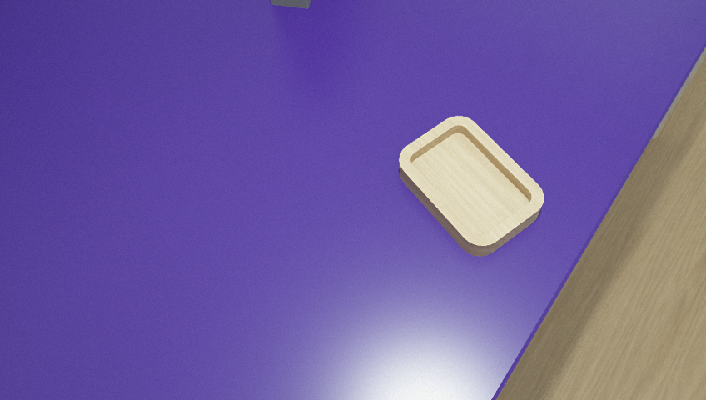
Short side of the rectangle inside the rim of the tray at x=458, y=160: 4.1 centimetres
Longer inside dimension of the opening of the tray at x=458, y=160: 6.6 centimetres
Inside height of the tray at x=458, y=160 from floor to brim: 0.9 centimetres
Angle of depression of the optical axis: 62°
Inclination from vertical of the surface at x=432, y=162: 90°
